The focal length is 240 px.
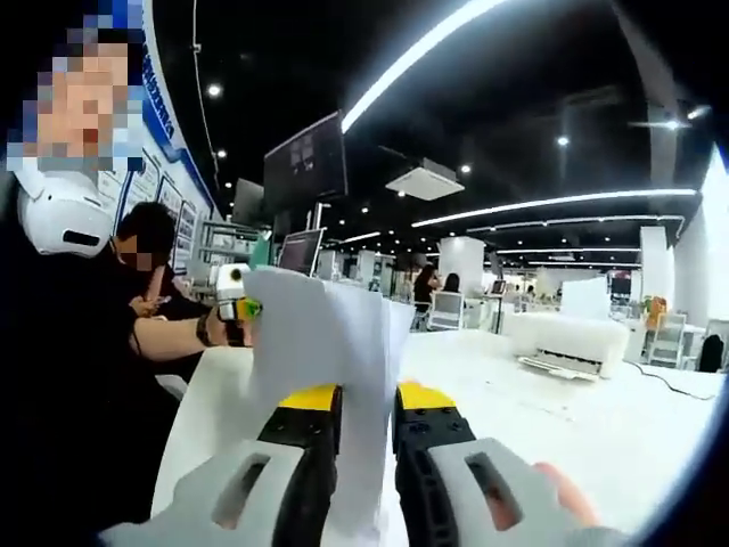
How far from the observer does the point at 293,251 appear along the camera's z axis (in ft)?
3.509

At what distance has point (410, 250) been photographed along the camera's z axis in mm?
5598

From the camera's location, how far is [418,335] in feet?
3.095

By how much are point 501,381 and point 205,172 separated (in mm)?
4967

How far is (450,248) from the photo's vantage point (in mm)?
5909

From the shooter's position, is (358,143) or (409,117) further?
(358,143)

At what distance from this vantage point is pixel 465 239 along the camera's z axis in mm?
5873

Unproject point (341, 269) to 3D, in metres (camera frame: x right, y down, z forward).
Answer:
(-0.548, -0.160, 5.423)

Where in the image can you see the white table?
(592,439)

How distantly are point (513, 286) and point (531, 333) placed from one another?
216.76 inches

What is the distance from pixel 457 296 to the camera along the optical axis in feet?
10.103

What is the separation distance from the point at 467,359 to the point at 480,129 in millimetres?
2833

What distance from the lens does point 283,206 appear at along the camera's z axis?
107.4cm

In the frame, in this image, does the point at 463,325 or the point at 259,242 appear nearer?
the point at 259,242

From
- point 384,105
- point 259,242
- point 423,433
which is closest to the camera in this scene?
point 423,433

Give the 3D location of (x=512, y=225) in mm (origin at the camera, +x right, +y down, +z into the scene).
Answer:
(3529, -1240, 4904)

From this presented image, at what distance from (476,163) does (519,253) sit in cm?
336.4

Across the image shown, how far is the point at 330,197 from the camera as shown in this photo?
88.9 centimetres
